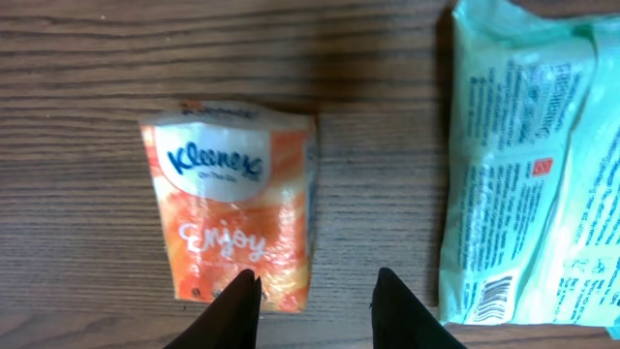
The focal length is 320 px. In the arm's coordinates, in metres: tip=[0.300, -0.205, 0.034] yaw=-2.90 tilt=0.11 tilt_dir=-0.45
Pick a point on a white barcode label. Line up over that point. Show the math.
White barcode label: at (489, 315)
Going straight down, the gripper lands at: (313, 248)
Error right in the image ≈ 0.070 m
Error up in the image ≈ -0.031 m
Image right, in the arm's axes = (cos(yaw), sin(yaw)) = (cos(-2.90), sin(-2.90)) = (-0.971, -0.239)
Image up, in the arm's axes = (-sin(yaw), cos(yaw)) = (0.239, -0.971)
Move = error right × image right + error up × image up = 0.070 × (-0.971, -0.239) + (-0.031) × (0.239, -0.971) = (-0.075, 0.013) m
New position = tip + move = (0.300, -0.205) + (-0.075, 0.013) = (0.225, -0.192) m
Distance to move = √((-0.075)² + 0.013²) = 0.076 m
Lined up already (within 0.02 m)? 0.076 ≥ 0.02, so no
